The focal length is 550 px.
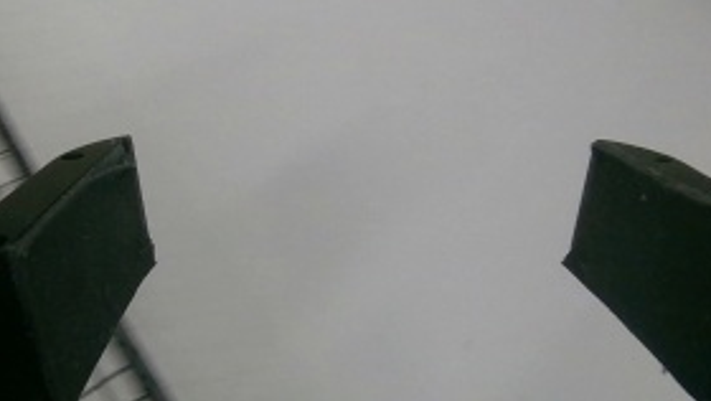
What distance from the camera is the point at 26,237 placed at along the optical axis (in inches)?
2.64

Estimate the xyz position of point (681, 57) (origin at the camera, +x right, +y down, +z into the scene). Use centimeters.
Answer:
(18.1, -7.9, 31.6)

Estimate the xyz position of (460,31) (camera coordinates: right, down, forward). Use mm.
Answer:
(55, -88, 296)

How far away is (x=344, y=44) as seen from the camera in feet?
0.911

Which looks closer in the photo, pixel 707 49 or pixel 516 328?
pixel 516 328

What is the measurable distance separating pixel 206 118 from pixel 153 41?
0.049 meters

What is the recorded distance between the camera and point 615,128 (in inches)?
11.24

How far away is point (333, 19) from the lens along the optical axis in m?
0.284

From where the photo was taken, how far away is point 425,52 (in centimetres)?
28.5

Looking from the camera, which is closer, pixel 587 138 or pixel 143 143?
pixel 143 143

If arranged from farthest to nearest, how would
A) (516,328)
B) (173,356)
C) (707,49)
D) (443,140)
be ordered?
(707,49)
(443,140)
(516,328)
(173,356)

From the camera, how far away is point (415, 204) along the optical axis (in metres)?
0.245

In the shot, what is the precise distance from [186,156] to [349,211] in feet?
0.242

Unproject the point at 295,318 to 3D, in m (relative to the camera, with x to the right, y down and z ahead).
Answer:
(-0.023, 0.046, 0.213)

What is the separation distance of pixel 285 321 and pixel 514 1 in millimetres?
219

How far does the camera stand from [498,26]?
0.302 meters

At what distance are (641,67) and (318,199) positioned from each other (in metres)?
0.197

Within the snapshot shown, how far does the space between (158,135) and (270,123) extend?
0.049 metres

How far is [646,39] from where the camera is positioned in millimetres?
317

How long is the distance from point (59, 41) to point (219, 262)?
0.130 meters

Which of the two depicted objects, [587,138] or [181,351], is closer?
[181,351]

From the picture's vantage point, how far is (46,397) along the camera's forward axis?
0.232ft

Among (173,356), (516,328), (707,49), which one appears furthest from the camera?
(707,49)
